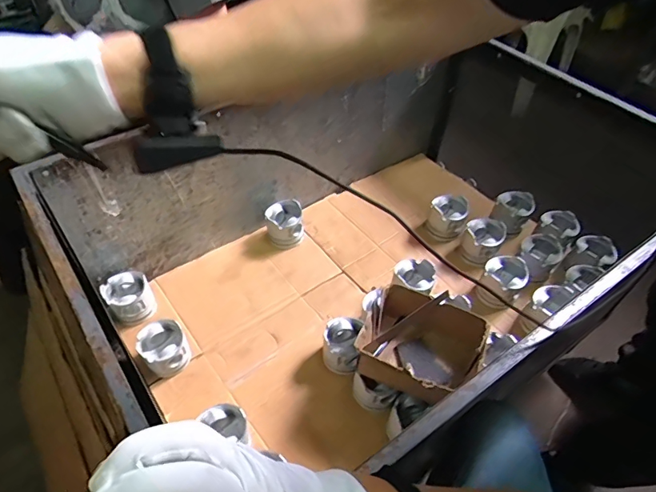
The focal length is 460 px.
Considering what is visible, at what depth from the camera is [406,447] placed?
1.593 feet

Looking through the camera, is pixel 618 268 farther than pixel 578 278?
No

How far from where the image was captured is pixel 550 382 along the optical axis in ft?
4.05

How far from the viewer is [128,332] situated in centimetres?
98.1

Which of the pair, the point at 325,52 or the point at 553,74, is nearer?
the point at 325,52

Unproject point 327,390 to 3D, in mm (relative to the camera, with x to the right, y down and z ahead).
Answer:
(-2, 283, 880)

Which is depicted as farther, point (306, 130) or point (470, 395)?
point (306, 130)

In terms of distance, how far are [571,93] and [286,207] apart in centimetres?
68.2

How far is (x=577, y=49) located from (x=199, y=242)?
158.1 centimetres

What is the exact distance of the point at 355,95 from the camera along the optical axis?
3.579 feet

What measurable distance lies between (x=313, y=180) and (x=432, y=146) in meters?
0.42

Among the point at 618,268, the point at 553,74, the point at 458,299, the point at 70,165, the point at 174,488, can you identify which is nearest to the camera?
the point at 174,488

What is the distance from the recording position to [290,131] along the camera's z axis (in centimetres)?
106.8

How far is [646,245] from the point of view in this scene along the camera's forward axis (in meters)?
0.71

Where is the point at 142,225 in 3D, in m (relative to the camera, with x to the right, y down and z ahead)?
(-0.395, -0.042, 0.969)

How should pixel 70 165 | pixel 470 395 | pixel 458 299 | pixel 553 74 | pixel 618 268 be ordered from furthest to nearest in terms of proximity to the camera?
pixel 553 74, pixel 458 299, pixel 70 165, pixel 618 268, pixel 470 395

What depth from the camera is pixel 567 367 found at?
1.25m

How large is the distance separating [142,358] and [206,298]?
20.9 cm

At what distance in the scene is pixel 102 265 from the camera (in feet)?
3.18

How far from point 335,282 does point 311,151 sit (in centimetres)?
33.1

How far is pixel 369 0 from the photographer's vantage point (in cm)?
38.5

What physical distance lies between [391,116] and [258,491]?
45.33 inches

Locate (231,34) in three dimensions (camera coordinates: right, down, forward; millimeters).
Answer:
(-73, -158, 357)
